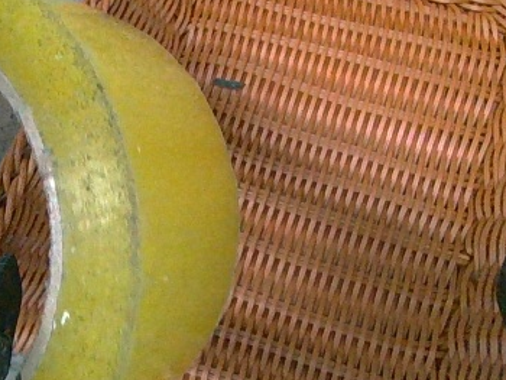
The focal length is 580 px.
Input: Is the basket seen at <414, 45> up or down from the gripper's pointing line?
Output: Down.
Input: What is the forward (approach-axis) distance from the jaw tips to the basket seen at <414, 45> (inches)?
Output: 8.5 inches.
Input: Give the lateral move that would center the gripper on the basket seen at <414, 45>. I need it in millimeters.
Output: 105 millimeters to the right.
